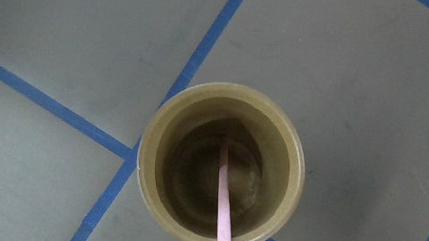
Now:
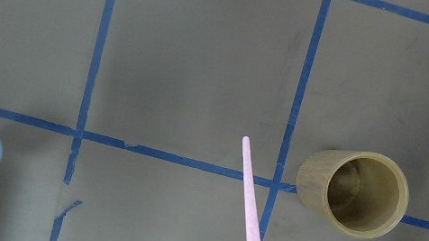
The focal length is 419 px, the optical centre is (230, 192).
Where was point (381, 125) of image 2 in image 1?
[318, 120]
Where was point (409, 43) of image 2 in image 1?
[387, 20]
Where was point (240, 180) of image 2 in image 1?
[84, 134]
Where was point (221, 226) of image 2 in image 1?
[29, 194]
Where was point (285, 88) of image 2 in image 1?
[192, 23]
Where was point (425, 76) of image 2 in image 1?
[399, 72]
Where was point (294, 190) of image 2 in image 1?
hidden
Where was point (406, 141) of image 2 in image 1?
[348, 156]
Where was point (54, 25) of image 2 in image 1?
out of view
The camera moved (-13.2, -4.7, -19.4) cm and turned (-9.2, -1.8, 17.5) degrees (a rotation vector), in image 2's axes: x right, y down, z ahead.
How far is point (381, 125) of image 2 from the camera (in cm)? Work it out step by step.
Same point in image 1: (318, 120)
Lens distortion: small
Without the rotation = (318, 120) rotated by (9.2, 1.8, -17.5) degrees = (298, 21)
Parallax in y = 21 − 125 = -104 px
Pixels from centre = 21 − 192 = -171 px
Depth = (focal length × move down − pixels from centre × move ahead) ÷ parallax = (419 × (-4.7) − (-171) × (-19.4)) ÷ (-104) = (-1969.3 − 3317.4) ÷ (-104) = -5286.7 ÷ (-104) = 50.8 cm
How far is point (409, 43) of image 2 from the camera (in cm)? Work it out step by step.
Same point in image 1: (387, 20)
Lens distortion: small
Without the rotation = (387, 20) rotated by (9.2, 1.8, -17.5) degrees = (341, -114)
Parallax in y = -114 − 43 = -157 px
Pixels from centre = -114 − 192 = -306 px
Depth = (focal length × move down − pixels from centre × move ahead) ÷ parallax = (419 × (-4.7) − (-306) × (-19.4)) ÷ (-157) = (-1969.3 − 5936.4) ÷ (-157) = -7905.7 ÷ (-157) = 50.4 cm
